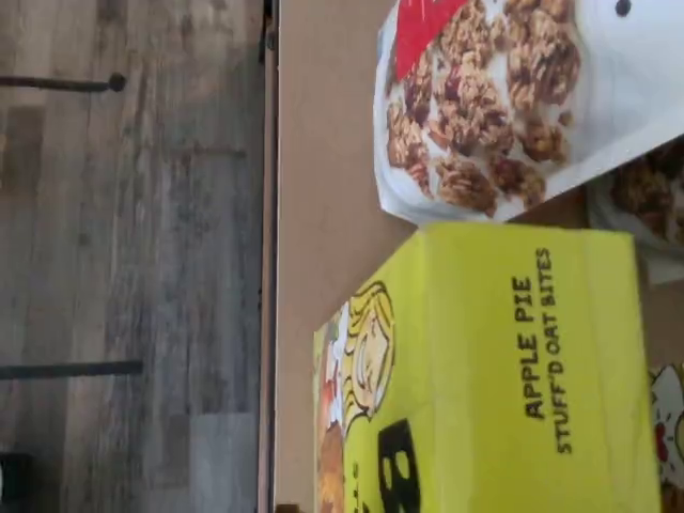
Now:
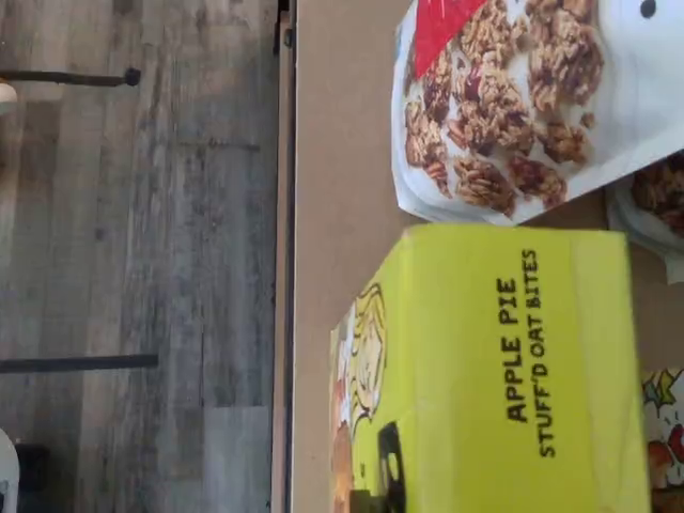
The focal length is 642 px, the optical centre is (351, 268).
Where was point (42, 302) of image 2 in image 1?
[25, 310]
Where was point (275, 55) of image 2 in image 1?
[260, 61]
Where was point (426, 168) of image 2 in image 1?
[408, 169]
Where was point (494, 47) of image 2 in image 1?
[473, 47]
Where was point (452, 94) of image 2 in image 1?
[433, 95]
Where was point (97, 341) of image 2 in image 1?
[82, 348]
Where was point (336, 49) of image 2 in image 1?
[318, 52]
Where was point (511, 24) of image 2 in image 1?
[489, 24]
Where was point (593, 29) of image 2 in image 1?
[570, 28]
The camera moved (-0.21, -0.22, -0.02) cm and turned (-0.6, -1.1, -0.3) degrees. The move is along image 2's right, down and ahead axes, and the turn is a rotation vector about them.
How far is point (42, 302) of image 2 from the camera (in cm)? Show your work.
Match in image 1: (25, 310)
Lens distortion: small
Corrected for the turn = (25, 310) rotated by (0.6, 1.1, 0.3) degrees = (40, 301)
Disparity in x = 40 - 42 = -2 px, too small to triangulate
Estimated depth ≈ 97.0 cm
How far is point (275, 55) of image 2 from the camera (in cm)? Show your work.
Match in image 1: (260, 61)
Lens distortion: small
Corrected for the turn = (260, 61) rotated by (0.6, 1.1, 0.3) degrees = (273, 54)
Disparity in x = 273 - 275 = -2 px, too small to triangulate
Estimated depth ≈ 112.1 cm
